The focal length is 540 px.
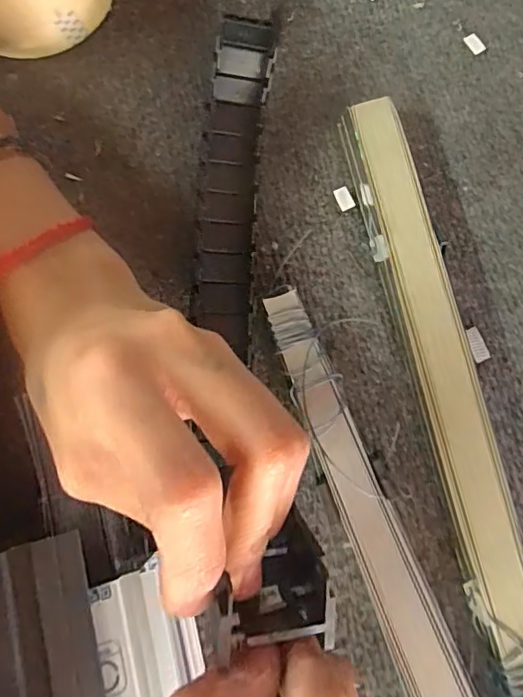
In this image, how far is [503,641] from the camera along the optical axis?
0.251 meters

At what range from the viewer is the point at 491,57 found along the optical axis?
0.889 feet

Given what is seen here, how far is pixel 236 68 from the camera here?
0.819ft

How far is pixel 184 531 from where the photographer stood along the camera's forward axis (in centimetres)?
12.8

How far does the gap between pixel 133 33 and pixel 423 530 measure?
0.308m

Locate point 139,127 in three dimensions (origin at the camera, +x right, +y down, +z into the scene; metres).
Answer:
(-0.066, -0.126, 0.290)

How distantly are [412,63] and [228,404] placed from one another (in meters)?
0.241

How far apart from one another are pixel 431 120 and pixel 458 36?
2.25 inches

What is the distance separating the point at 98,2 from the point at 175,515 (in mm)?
283

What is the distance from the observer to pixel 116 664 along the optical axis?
25.3 cm

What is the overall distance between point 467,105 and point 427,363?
14.8 centimetres

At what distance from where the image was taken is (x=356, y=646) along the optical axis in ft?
0.908

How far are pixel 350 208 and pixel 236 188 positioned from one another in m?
0.062

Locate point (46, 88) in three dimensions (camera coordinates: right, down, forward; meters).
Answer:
(-0.118, -0.148, 0.291)

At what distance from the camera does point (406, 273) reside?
10.19 inches

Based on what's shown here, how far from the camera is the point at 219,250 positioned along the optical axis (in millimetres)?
270

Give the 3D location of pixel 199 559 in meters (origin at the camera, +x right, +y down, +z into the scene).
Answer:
(-0.012, 0.043, 0.133)

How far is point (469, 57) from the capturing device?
27.2 centimetres
